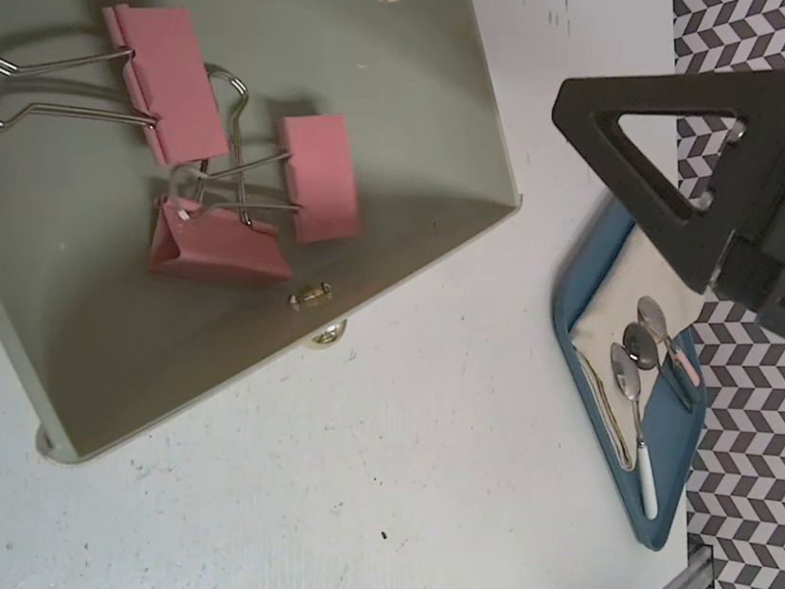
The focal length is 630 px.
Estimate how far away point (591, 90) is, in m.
0.222
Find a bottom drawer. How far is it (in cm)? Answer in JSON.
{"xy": [404, 94], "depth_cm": 30.2}
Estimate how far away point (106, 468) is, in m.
0.246
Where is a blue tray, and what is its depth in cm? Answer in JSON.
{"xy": [669, 425], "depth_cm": 69.2}
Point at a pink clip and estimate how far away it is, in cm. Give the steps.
Location: (165, 70)
Edge pixels: (130, 92), (204, 69)
Size in pixels = sqrt((204 - 130)**2 + (92 - 69)**2) = 77 px
Physical size ~ 2.8 cm
Depth = focal length * physical size / size in pixels = 630 * 2.8 / 77 = 22.9 cm
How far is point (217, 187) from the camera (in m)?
0.262
